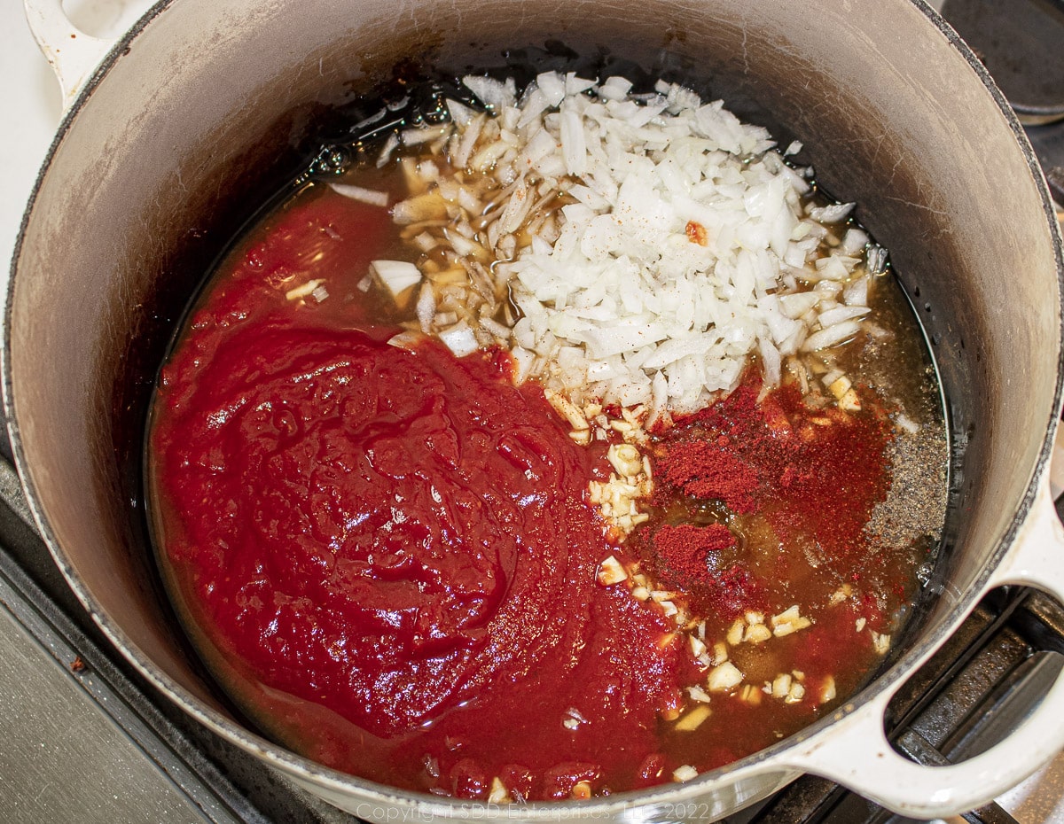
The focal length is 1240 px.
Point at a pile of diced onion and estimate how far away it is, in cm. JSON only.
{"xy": [621, 243], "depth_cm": 40.5}
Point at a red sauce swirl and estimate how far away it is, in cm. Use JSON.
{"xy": [393, 544], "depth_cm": 36.6}
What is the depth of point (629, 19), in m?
0.414
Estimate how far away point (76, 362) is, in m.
0.367
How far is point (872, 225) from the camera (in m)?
0.427
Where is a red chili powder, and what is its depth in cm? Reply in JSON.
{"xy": [778, 464], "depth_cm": 39.0}
